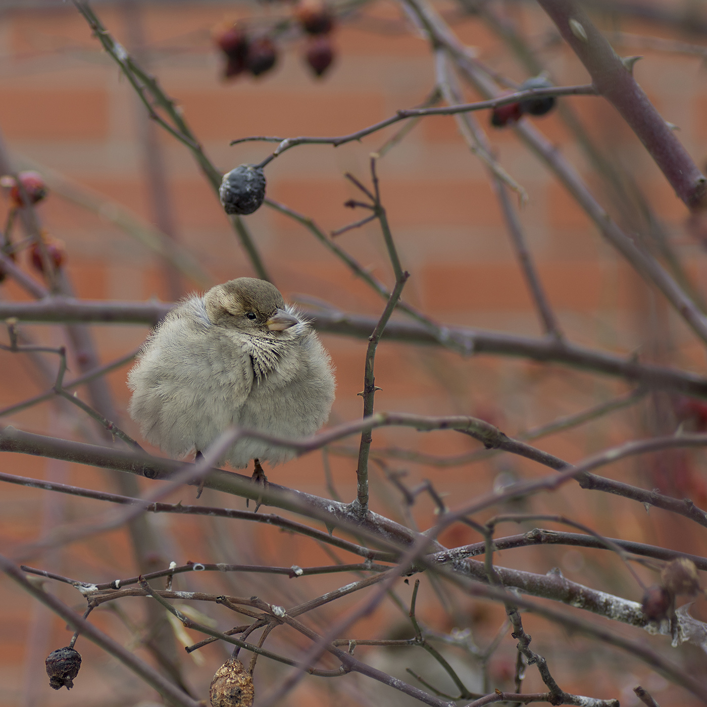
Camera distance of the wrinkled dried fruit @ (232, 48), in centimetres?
60.4 cm, roughly.
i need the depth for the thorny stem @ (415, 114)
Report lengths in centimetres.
Roughly 45.7 cm.
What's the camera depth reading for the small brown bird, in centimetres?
54.0 cm from the camera.
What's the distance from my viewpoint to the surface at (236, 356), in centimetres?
Somewhere near 54.9 cm.
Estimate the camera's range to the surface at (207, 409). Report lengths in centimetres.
Maybe 52.8 cm.
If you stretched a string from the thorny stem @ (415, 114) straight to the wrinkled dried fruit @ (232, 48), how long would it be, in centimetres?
Best guess: 17.8 cm.
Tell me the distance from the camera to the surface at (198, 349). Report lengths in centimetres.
I'd say 54.5 cm.
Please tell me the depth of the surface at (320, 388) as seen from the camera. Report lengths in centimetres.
56.3 cm or so.
